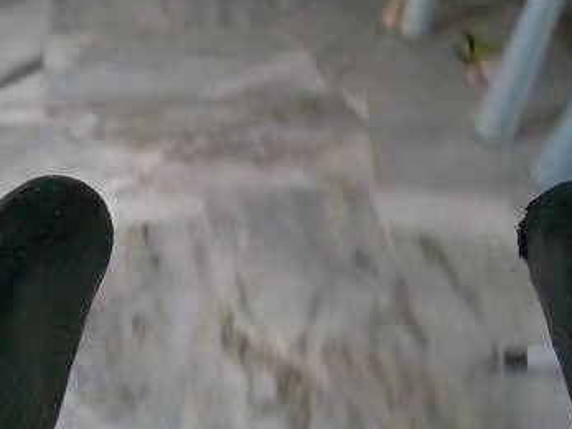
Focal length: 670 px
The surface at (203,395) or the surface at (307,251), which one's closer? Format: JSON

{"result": "surface at (203,395)"}

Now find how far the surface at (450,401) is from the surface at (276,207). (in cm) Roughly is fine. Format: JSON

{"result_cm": 44}

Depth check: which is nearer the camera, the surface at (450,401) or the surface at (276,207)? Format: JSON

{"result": "surface at (450,401)"}

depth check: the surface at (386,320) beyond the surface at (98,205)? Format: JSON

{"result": true}

